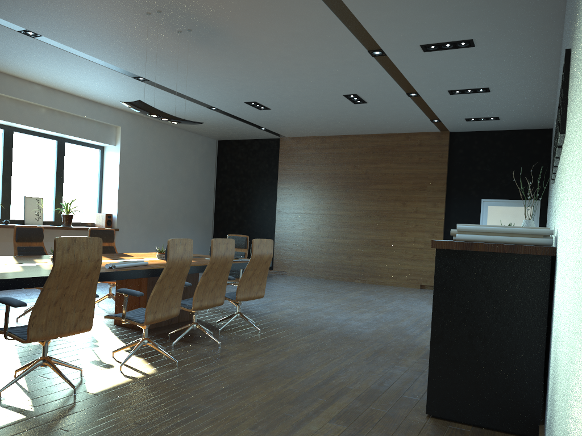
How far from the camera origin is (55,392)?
3592 mm

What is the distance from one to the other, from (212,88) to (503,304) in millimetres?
7206

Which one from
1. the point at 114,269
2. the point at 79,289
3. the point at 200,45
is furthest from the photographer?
the point at 200,45

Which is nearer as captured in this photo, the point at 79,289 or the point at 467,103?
the point at 79,289

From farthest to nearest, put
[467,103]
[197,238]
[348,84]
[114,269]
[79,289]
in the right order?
1. [197,238]
2. [467,103]
3. [348,84]
4. [114,269]
5. [79,289]

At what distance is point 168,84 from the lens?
354 inches

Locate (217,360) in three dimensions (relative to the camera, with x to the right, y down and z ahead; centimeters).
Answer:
(-68, 111, 466)

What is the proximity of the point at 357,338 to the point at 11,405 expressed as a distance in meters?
3.74

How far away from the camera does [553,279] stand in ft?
11.2

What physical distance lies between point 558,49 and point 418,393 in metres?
4.97

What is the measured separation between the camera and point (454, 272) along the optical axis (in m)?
3.42

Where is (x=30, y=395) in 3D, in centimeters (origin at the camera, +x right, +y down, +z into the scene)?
(-181, 108, 350)

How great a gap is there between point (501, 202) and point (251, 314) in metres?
6.91

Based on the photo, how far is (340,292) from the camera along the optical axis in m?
10.5

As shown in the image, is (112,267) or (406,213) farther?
(406,213)

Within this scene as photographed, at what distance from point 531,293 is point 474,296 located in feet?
1.14

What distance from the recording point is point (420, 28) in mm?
5954

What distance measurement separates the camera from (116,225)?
1138cm

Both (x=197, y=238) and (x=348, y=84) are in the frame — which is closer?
(x=348, y=84)

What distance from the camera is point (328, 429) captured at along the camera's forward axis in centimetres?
319

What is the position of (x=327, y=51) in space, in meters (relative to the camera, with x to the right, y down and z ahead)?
(0.50, -2.60, 6.89)

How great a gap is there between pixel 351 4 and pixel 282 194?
828 centimetres

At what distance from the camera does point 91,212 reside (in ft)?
37.3
